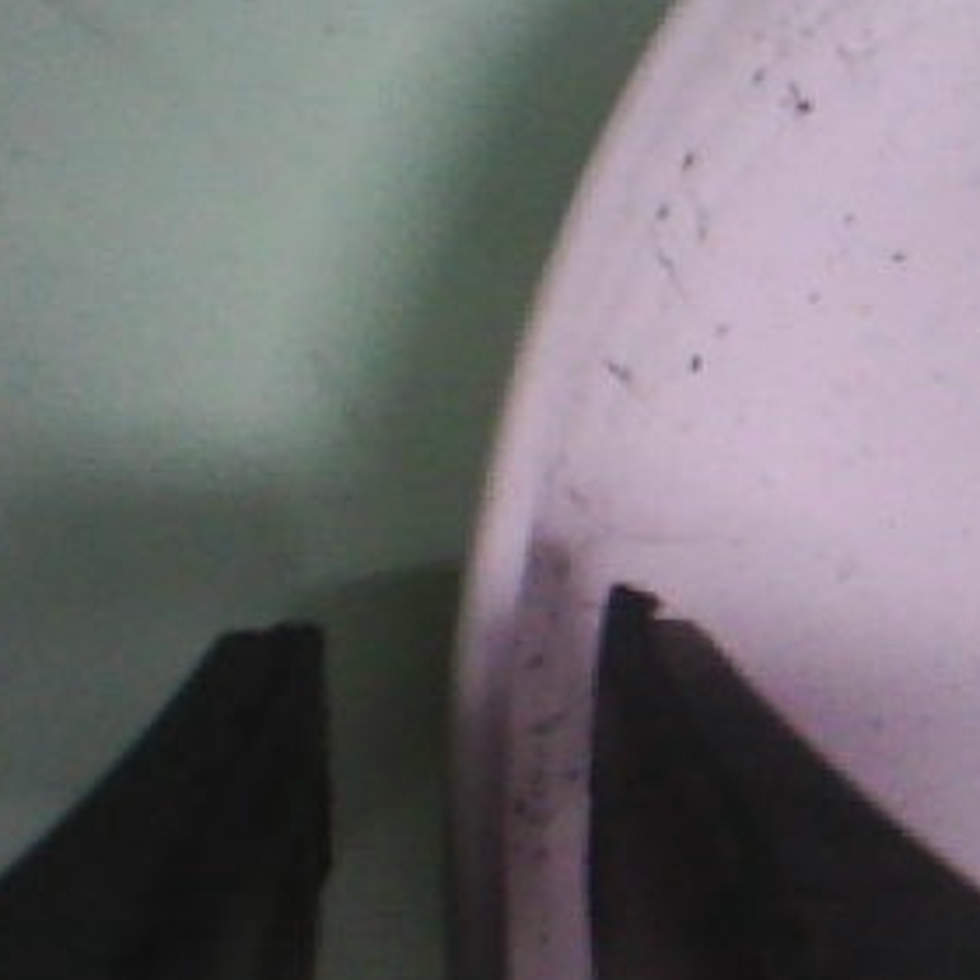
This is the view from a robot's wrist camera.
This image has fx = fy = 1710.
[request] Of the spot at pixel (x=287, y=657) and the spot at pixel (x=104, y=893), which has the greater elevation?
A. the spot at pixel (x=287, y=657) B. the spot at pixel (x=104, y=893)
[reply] B. the spot at pixel (x=104, y=893)
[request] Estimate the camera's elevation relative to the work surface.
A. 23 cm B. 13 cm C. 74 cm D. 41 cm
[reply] B. 13 cm
